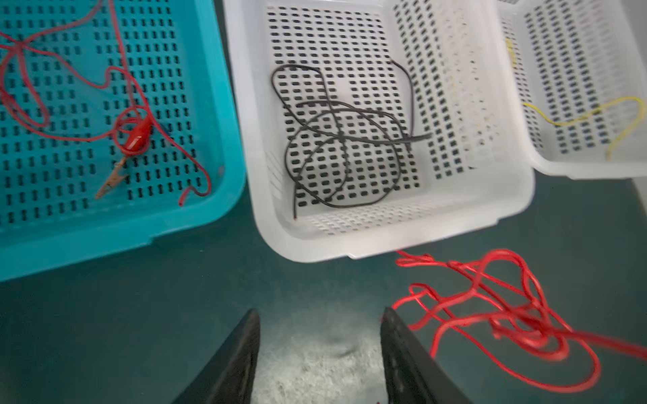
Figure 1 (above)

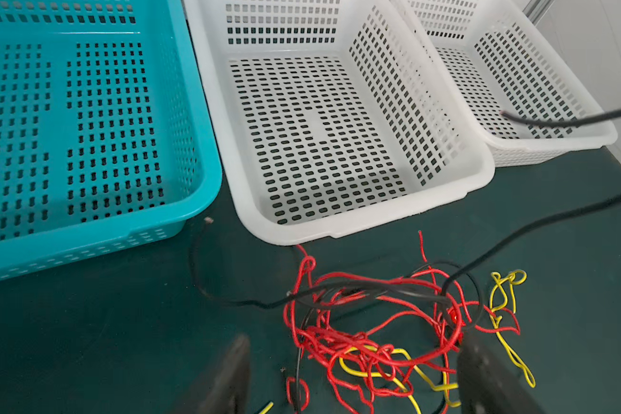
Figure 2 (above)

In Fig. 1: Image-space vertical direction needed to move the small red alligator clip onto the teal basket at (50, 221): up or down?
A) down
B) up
A
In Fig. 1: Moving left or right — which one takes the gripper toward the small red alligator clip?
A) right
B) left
B
